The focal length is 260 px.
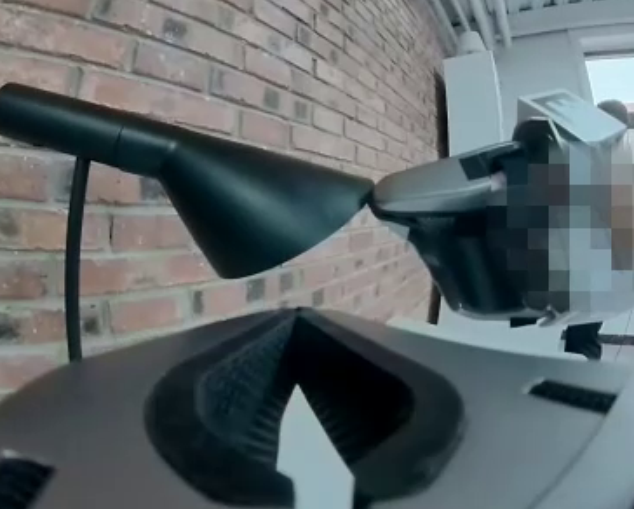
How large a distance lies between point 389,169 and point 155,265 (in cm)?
73.2

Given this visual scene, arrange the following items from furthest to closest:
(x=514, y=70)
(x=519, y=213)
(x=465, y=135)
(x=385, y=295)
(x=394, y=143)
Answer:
1. (x=514, y=70)
2. (x=465, y=135)
3. (x=385, y=295)
4. (x=394, y=143)
5. (x=519, y=213)

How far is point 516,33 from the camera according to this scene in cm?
155.0

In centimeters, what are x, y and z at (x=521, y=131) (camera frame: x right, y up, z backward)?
(13.2, 6.9, -13.2)

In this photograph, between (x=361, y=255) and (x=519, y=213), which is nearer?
(x=519, y=213)

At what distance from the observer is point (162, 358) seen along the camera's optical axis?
0.232 ft

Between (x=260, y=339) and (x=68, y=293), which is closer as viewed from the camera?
(x=260, y=339)

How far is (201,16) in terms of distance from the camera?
27.2 centimetres

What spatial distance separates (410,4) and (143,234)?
4.746 feet

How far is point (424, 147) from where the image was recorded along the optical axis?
107.0 cm

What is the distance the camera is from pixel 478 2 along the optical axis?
109.1cm

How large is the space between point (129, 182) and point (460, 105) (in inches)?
56.38

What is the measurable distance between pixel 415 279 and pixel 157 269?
106.8 centimetres

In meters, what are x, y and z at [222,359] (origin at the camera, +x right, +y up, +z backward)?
(-0.026, -0.031, -0.074)

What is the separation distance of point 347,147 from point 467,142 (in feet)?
2.905

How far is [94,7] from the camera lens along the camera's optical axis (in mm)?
165

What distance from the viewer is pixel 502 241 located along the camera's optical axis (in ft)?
0.507

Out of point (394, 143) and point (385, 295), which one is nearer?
point (394, 143)

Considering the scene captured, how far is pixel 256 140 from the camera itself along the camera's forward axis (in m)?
0.413

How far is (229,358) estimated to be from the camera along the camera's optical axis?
0.075m

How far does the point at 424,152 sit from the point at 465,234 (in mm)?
1077

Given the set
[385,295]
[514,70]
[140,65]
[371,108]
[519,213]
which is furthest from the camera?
[514,70]

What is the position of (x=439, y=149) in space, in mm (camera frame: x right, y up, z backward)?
(670, 533, -1272)
